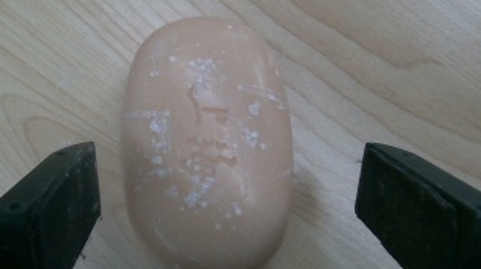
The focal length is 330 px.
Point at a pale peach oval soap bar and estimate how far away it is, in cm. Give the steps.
Location: (207, 134)
Edges: (124, 147), (291, 147)
Span in pixels = 291 - 124 = 167 px
Physical span ≈ 5.4 cm
Depth = focal length * physical span / span in pixels = 330 * 5.4 / 167 = 10.7 cm
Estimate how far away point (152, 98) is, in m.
0.107
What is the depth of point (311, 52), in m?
0.136
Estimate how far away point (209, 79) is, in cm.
10.6
